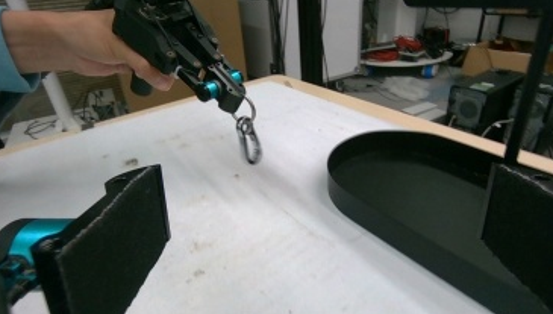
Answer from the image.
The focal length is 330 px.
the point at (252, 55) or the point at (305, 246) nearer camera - The point at (305, 246).
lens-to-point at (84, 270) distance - 6cm.
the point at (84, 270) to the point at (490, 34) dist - 359cm.
